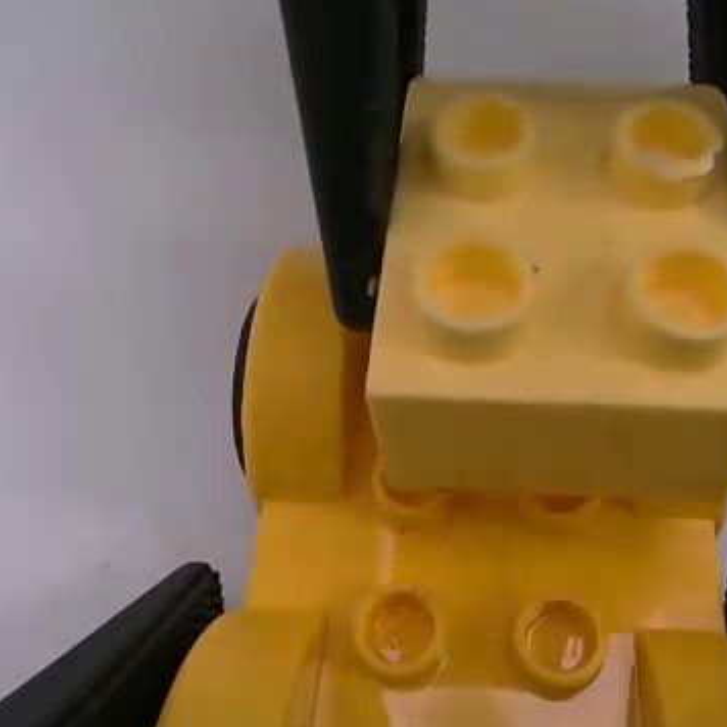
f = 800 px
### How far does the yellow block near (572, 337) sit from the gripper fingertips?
0.05 metres away.

